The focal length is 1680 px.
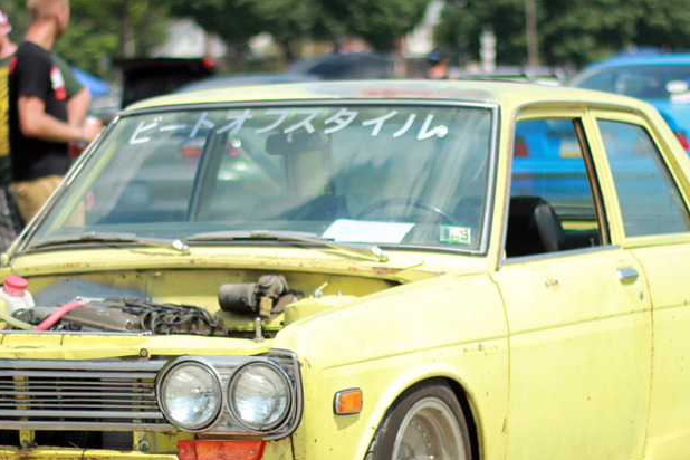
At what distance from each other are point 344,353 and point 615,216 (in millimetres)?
1939

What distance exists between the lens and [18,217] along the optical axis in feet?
28.9

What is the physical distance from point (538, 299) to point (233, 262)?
97 centimetres

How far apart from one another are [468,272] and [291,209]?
746 mm

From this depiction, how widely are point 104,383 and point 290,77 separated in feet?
55.0

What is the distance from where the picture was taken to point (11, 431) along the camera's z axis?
4612 mm

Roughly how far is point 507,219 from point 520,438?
732mm

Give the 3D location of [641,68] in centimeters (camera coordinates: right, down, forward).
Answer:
(267, -145, 1524)

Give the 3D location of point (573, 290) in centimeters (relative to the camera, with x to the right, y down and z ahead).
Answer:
(74, 20, 549)

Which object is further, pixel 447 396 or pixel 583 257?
pixel 583 257

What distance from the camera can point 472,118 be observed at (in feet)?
18.6

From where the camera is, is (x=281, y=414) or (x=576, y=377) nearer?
(x=281, y=414)

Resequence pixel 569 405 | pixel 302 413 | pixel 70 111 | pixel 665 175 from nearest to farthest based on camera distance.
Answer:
pixel 302 413 < pixel 569 405 < pixel 665 175 < pixel 70 111

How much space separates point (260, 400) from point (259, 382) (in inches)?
1.8

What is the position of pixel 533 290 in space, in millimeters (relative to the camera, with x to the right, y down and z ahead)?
(591, 191, 5299)

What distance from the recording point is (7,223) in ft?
29.7

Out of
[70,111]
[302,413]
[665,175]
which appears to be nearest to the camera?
[302,413]

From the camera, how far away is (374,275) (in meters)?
5.13

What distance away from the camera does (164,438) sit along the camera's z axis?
14.6ft

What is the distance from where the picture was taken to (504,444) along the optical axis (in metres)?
5.06

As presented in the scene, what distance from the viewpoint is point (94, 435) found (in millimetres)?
4548

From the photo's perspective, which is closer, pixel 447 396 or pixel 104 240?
pixel 447 396

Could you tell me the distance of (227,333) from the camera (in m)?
5.03
